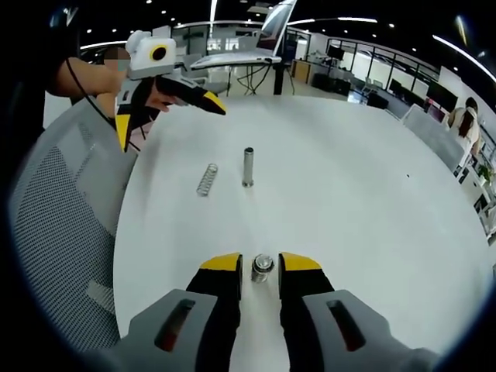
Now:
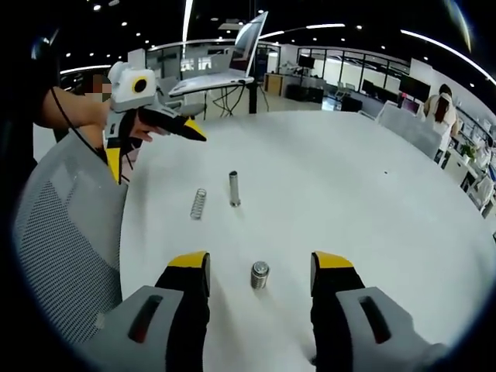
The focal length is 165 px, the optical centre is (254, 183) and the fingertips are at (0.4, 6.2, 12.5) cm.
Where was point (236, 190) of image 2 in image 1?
[250, 169]
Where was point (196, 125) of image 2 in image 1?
[216, 98]
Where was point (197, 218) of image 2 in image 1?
[204, 194]
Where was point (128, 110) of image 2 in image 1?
[144, 78]
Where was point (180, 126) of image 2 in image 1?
[199, 98]
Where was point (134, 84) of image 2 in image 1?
[152, 52]
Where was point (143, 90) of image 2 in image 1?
[162, 58]
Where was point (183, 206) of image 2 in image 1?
[191, 180]
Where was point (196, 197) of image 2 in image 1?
[206, 172]
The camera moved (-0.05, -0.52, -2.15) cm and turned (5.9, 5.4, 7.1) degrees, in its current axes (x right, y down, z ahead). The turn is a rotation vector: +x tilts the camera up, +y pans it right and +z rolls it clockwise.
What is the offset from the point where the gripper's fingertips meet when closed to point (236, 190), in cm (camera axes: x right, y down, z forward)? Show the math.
Match in image 1: (250, 169)
Lens distortion: small
Without the rotation = (250, 169) rotated by (-5.9, -5.4, -7.1) degrees = (234, 188)
Parallax in x = 234 − 236 = -2 px, too small to triangulate
Estimated depth ≈ 23.2 cm
Right of the camera = (x − centre x) × depth ÷ focal length = (236 − 254) × 23.2 ÷ 165 = -2.5 cm
Down from the camera = (y − centre y) × depth ÷ focal length = (190 − 183) × 23.2 ÷ 165 = 1.0 cm
From the fingertips = (right, down, depth) − fingertips = (-2.5, 1.0, 23.2) − (0.4, 6.2, 12.5) = (-2.9, -5.2, 10.7) cm
Would the fingertips close on that exact spot? no
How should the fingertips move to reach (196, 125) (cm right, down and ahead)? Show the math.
Match in image 1: (216, 98)
Lens distortion: too large to triangulate
Estimated depth ≈ 24.7 cm
Right of the camera ≈ -9.6 cm
Down from the camera ≈ -9.6 cm
From the fingertips = (right, down, depth) − fingertips = (-9.6, -9.6, 24.7) − (0.4, 6.2, 12.5) = (-10.0, -15.8, 12.2) cm
Would the fingertips close on that exact spot? no
